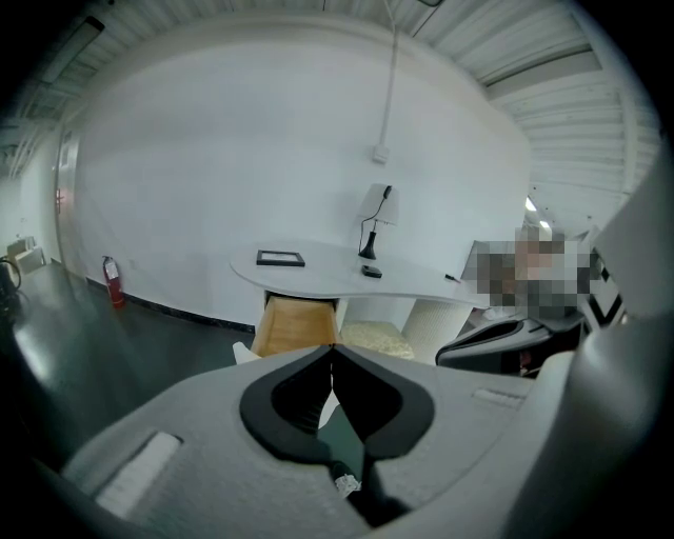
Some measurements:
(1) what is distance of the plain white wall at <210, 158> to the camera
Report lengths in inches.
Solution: I'd say 26.0in.
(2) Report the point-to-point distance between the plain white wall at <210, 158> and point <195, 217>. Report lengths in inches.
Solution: They're about 14.2in apart.
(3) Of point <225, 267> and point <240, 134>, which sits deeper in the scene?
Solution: Point <225, 267>, I'd say.
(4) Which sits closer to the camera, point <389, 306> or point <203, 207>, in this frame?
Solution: It looks like point <203, 207> is nearer.
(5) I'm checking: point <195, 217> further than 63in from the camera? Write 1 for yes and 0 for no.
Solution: 0
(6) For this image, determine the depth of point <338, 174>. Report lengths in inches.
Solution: It's about 32.3in away.
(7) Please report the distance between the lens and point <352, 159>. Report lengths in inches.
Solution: Roughly 31.5in from the viewpoint.
